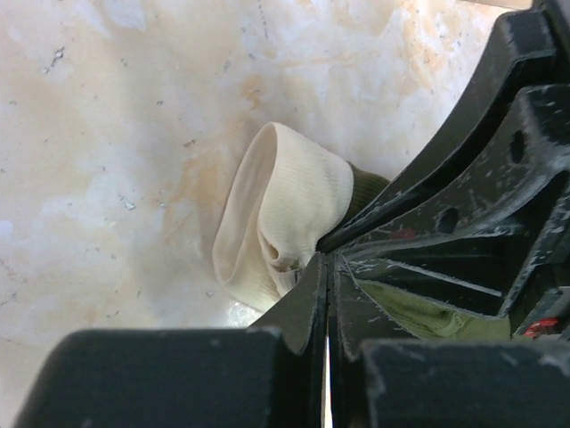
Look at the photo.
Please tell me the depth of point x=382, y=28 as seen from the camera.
22.1cm.
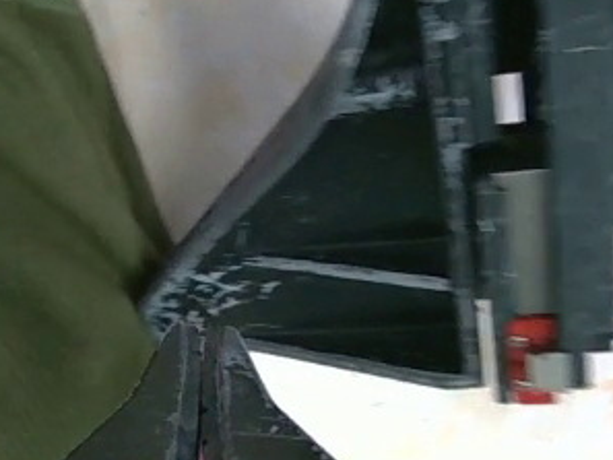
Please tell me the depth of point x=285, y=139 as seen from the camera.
17.5cm.
